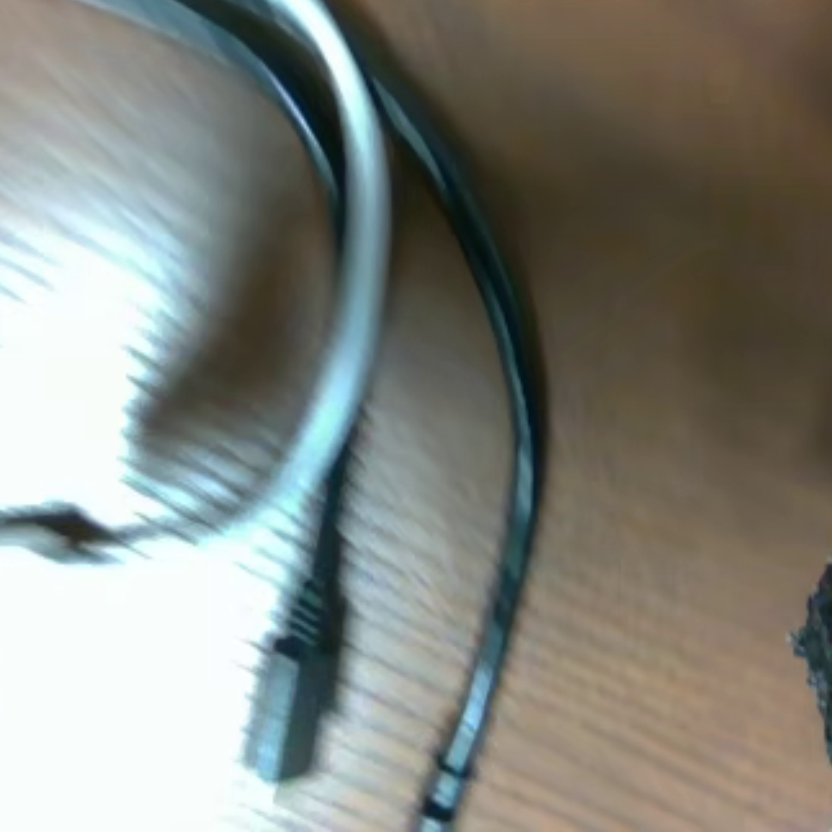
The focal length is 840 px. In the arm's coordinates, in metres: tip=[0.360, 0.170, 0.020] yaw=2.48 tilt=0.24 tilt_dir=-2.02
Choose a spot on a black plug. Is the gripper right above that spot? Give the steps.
Black plug: at (297, 694)
Going straight down, the gripper lands at: (376, 561)
Error right in the picture ≈ -0.012 m
Error up in the picture ≈ -0.023 m
Picture right, in the arm's axes = (cos(yaw), sin(yaw)) = (cos(2.48), sin(2.48)) = (-0.789, 0.614)
Picture up, in the arm's axes = (-sin(yaw), cos(yaw)) = (-0.614, -0.789)
Move = error right × picture right + error up × picture up = -0.012 × (-0.789, 0.614) + (-0.023) × (-0.614, -0.789) = (0.024, 0.011) m
New position = tip + move = (0.360, 0.170) + (0.024, 0.011) = (0.384, 0.181) m
Length of the move = √(0.024² + 0.011²) = 0.026 m
Lined up (within 0.02 m)? 0.026 ≥ 0.02, so no
